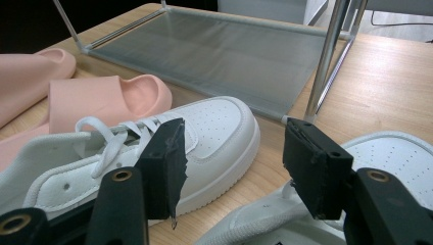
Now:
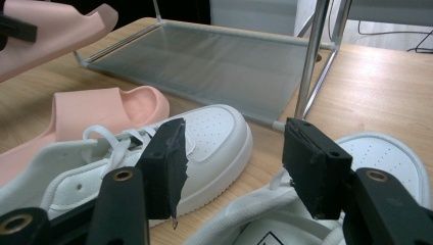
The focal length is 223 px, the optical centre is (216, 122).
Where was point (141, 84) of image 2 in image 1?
[143, 72]
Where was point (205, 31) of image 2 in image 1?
[212, 18]
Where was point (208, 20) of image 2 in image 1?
[215, 7]
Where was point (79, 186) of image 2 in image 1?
[66, 185]
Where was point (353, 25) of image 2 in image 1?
[366, 15]
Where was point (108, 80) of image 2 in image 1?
[110, 67]
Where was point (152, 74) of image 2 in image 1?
[155, 62]
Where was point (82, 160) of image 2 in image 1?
[74, 154]
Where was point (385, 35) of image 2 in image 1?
[399, 26]
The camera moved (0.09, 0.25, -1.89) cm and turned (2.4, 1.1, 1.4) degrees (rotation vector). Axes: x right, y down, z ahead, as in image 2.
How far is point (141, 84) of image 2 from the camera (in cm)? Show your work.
Match in image 1: (143, 72)
Lens distortion: small
With the camera's turn undone = (143, 72) rotated by (-2.4, -1.1, -1.4) degrees = (138, 83)
Shift in x = 138 - 141 = -3 px, too small to triangulate
Depth ≈ 41.1 cm
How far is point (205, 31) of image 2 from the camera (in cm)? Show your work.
Match in image 1: (212, 18)
Lens distortion: small
With the camera's turn undone = (212, 18) rotated by (-2.4, -1.1, -1.4) degrees = (205, 29)
Shift in y = 29 - 31 = -2 px, too small to triangulate
Depth ≈ 56.5 cm
